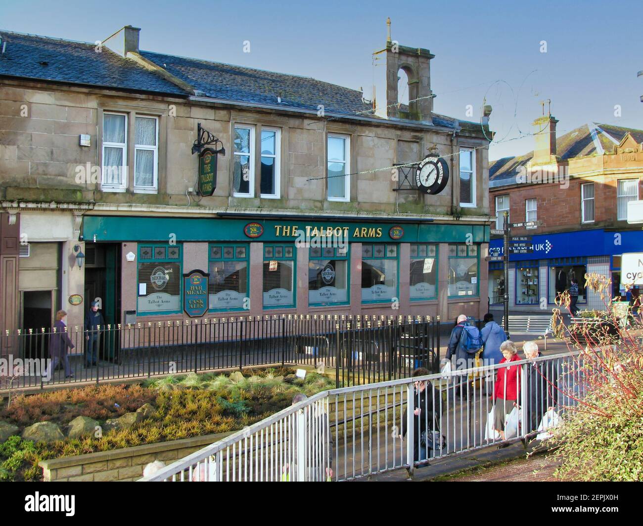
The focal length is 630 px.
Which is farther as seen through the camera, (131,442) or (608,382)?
(131,442)

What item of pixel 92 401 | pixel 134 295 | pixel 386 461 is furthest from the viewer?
pixel 134 295

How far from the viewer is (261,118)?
18391mm

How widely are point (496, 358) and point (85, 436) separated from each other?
7.41 m

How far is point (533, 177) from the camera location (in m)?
35.7

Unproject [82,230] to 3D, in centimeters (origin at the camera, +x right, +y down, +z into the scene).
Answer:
(-593, -81, 1556)

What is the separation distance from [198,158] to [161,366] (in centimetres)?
596

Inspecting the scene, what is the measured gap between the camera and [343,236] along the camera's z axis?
1998 centimetres

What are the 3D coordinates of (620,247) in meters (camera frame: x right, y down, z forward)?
(15.18, -0.80, 31.86)

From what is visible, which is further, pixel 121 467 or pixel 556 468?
pixel 121 467

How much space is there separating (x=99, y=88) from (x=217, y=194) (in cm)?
411

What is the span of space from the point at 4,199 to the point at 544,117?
93.7 feet

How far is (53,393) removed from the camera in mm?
11172

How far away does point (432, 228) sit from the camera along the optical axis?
22062 millimetres

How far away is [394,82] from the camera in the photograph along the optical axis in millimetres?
21453

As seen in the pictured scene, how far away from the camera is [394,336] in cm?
1255

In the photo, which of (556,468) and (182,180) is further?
(182,180)

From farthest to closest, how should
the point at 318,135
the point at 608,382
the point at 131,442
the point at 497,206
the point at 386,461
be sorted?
the point at 497,206 > the point at 318,135 > the point at 131,442 > the point at 386,461 > the point at 608,382

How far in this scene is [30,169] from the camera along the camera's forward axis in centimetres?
1507

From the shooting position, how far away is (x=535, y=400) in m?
8.73

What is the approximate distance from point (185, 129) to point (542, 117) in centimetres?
2377

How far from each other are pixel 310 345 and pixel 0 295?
737 centimetres

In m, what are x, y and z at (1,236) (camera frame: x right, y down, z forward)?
(-7.44, -0.61, 14.58)
